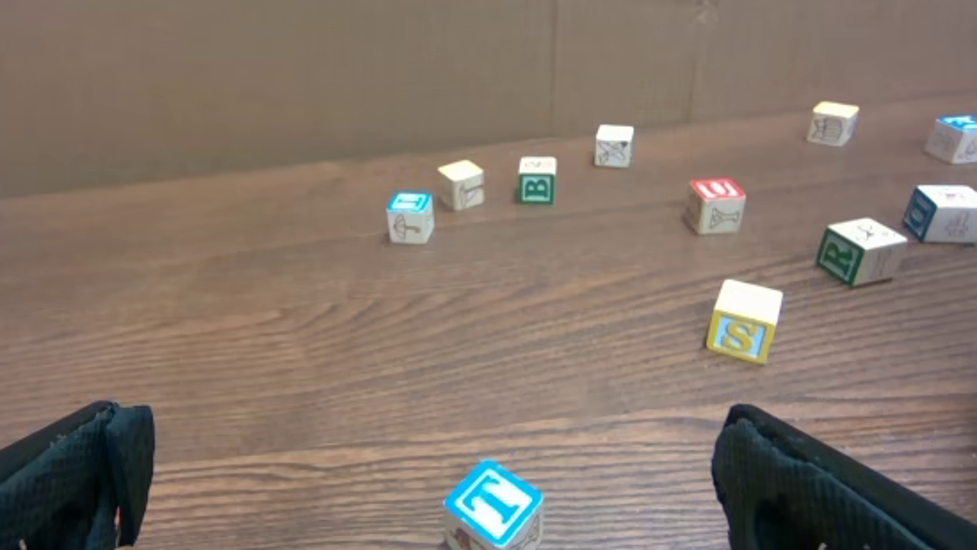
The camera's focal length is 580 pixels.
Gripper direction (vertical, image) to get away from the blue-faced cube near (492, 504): up.
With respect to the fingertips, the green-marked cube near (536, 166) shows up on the right side of the frame.
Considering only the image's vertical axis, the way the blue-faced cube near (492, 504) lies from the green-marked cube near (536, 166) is down.
